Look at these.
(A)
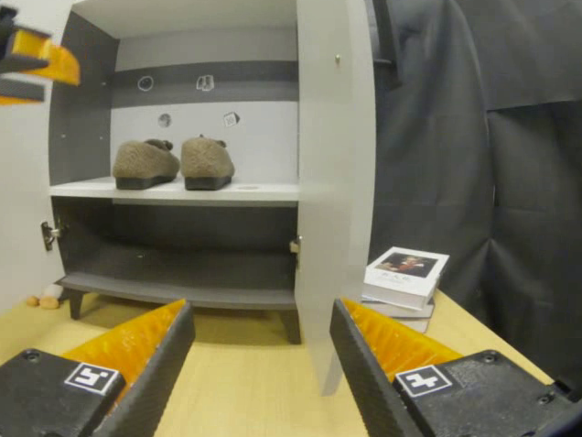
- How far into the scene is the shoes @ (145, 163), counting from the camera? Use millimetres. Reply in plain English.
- From the lens, the shoes @ (145, 163) is about 401 mm away.
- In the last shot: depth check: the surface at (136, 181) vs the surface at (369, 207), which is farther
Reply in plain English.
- Between the surface at (369, 207) and the surface at (136, 181), the one that lies farther from the camera is the surface at (136, 181).
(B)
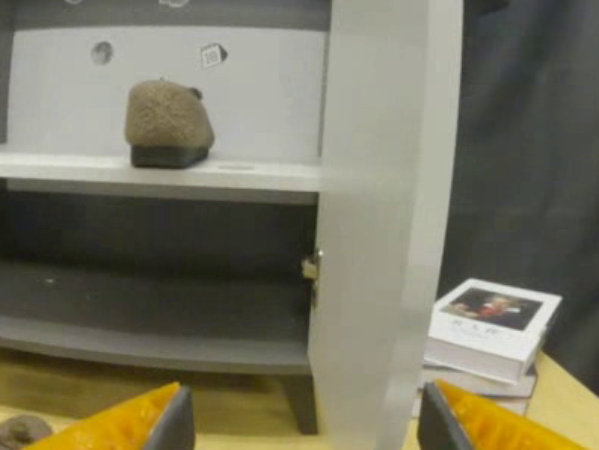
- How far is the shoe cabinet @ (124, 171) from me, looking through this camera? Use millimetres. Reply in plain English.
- From the viewpoint of this photo, the shoe cabinet @ (124, 171) is 408 mm away.
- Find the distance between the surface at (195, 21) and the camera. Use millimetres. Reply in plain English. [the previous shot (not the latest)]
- In camera coordinates, the surface at (195, 21) has a depth of 494 mm.
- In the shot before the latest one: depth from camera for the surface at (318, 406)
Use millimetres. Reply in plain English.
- From where the picture was taken, the surface at (318, 406) is about 359 mm away.
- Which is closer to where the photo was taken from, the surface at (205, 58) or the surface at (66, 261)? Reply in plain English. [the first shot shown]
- In the comparison between the surface at (205, 58) and the surface at (66, 261), the closer to the camera is the surface at (66, 261).
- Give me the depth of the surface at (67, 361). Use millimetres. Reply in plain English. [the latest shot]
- In camera coordinates, the surface at (67, 361) has a depth of 612 mm.
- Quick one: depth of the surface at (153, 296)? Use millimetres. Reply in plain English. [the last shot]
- Along the camera's viewing axis, the surface at (153, 296) is 598 mm out.
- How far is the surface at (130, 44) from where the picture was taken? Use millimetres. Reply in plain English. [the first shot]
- The depth of the surface at (130, 44) is 539 mm.
